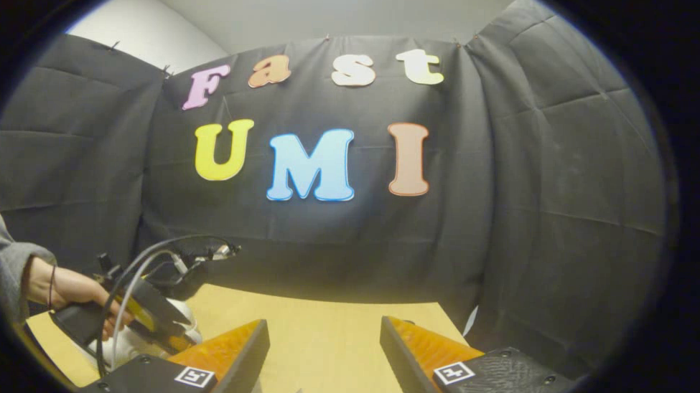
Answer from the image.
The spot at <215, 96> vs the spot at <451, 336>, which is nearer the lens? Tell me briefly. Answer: The spot at <451, 336> is in front.
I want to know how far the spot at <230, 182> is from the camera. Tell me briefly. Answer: I'd estimate 81.3 cm.
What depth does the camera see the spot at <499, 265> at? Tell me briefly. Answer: The spot at <499, 265> sits about 59.5 cm away.
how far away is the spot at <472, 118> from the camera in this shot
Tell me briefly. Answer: About 72.9 cm.
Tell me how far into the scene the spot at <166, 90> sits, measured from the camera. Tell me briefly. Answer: About 89.0 cm from the camera.
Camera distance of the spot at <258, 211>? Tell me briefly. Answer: It's roughly 79.6 cm from the lens.
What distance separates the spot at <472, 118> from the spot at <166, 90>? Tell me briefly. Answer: They're about 160.2 cm apart.
